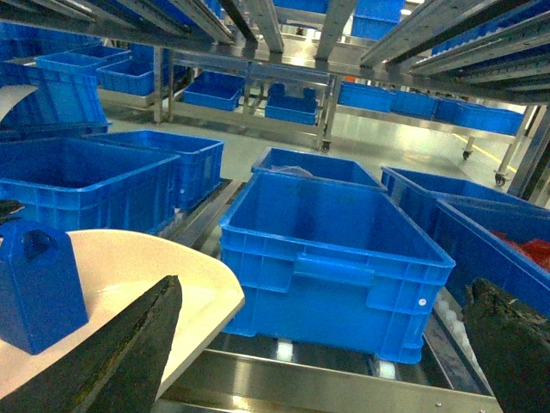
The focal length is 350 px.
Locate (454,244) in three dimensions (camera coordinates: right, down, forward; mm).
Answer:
(383, 69, 749)

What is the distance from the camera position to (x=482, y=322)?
0.085 m

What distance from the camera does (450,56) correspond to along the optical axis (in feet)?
2.654

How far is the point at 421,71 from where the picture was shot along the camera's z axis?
101.9cm

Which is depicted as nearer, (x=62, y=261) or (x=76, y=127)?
(x=62, y=261)

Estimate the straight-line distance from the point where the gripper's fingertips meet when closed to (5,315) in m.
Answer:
0.256

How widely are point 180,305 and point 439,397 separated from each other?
1.468 ft

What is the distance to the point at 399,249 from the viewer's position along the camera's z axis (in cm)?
65.9

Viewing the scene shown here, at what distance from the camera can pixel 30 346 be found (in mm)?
246

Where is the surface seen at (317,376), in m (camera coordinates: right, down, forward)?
(0.047, 0.204, 0.426)

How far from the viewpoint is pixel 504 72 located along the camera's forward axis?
0.804 metres

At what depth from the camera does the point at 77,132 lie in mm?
1067

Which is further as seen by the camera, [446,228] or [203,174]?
[203,174]

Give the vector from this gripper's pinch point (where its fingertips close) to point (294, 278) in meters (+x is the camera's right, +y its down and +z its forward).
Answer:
(0.010, 0.063, 0.353)

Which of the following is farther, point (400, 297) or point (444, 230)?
point (444, 230)

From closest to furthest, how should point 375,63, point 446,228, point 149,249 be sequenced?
point 149,249 → point 446,228 → point 375,63

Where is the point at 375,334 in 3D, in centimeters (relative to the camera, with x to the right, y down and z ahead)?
(13.4, 17.0, 48.1)

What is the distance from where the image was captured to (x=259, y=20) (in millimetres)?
703

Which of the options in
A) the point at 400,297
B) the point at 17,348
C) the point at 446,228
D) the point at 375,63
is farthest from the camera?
the point at 375,63

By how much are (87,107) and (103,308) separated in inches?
41.84

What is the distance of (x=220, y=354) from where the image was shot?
0.420 metres

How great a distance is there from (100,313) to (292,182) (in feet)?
2.040

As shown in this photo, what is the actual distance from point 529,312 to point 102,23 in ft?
4.286

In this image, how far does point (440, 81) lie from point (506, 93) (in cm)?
19.9

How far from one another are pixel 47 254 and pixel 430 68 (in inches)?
39.55

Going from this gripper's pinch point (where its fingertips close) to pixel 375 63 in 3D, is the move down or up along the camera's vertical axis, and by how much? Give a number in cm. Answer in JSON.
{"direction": "up", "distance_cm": 47.8}

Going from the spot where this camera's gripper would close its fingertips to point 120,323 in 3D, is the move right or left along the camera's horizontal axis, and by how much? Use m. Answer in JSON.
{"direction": "left", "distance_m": 0.045}
